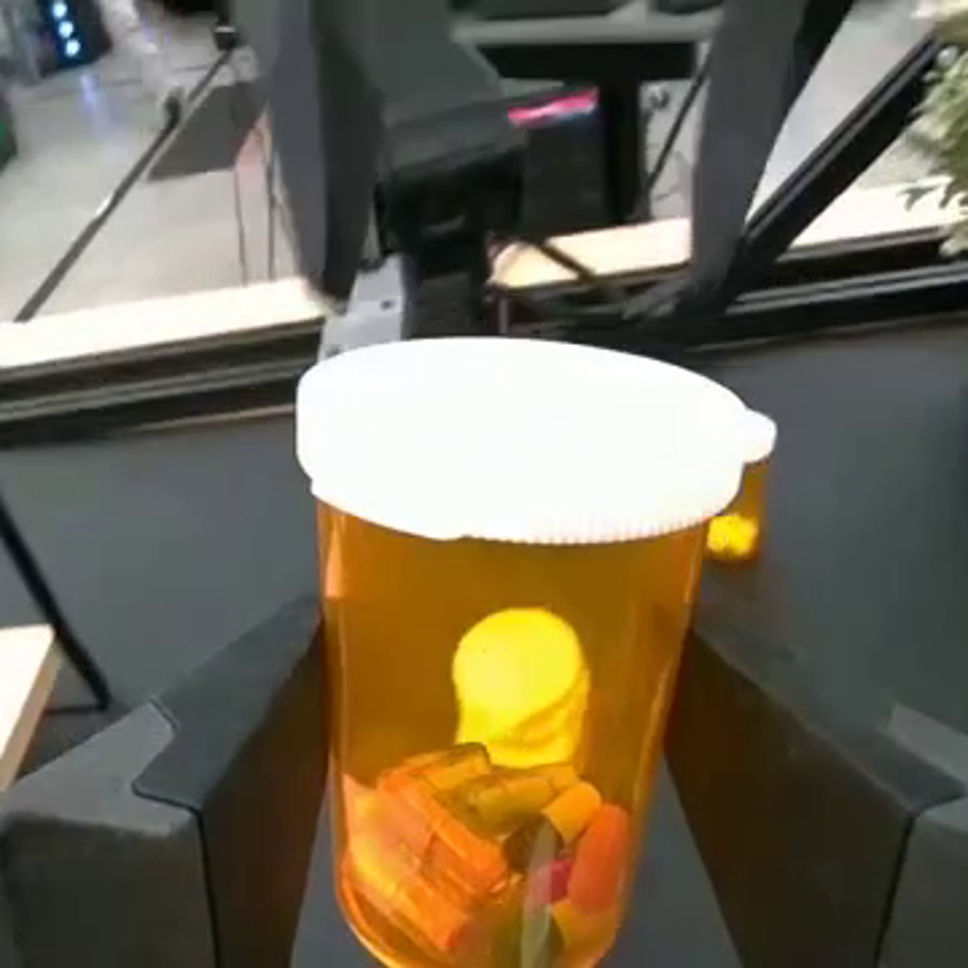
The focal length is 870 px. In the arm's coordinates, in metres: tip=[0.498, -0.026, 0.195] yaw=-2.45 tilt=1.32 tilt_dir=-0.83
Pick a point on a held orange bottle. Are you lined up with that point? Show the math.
Held orange bottle: at (514, 689)
Spot straight below the gripper: (489, 645)
Offset right in the image: about 0.003 m
Offset up in the image: about -0.023 m
Image right, in the arm's axes = (cos(yaw), sin(yaw)) = (cos(-2.45), sin(-2.45)) = (-0.770, -0.638)
Image up, in the arm's axes = (-sin(yaw), cos(yaw)) = (0.638, -0.770)
Move = offset right * image right + offset up * image up = 0.003 * (-0.770, -0.638) + (-0.023) * (0.638, -0.770) = (-0.017, 0.016) m
Target = tip + move = (0.498, -0.026) + (-0.017, 0.016) = (0.481, -0.010) m
Length of the move = sqrt((-0.017)^2 + 0.016^2) = 0.023 m
Lined up (within 0.02 m)? 0.023 >= 0.02, so no
